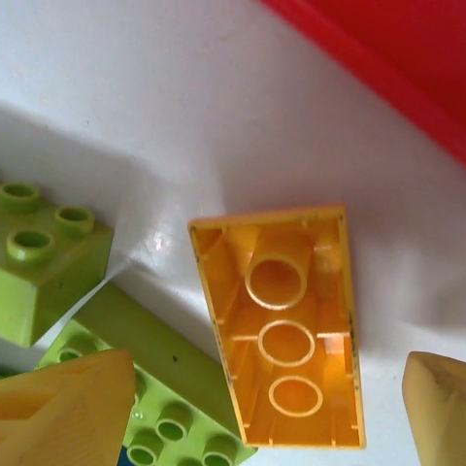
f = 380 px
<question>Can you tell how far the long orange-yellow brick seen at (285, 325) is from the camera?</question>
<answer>approximately 4 inches</answer>
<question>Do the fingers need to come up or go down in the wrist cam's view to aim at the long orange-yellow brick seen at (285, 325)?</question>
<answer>up</answer>
